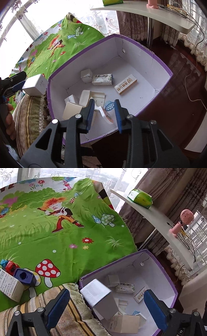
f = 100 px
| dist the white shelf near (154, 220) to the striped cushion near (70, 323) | 0.528 m. |
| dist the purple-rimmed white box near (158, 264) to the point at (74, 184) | 0.577 m. |
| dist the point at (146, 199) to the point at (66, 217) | 0.471 m. |
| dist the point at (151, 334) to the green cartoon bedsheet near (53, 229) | 0.445 m. |
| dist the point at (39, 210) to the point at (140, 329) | 0.627 m. |
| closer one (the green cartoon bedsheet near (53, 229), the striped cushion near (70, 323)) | The striped cushion. |
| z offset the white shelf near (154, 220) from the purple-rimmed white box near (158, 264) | 0.084 m. |
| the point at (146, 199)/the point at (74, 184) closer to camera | The point at (74, 184). |
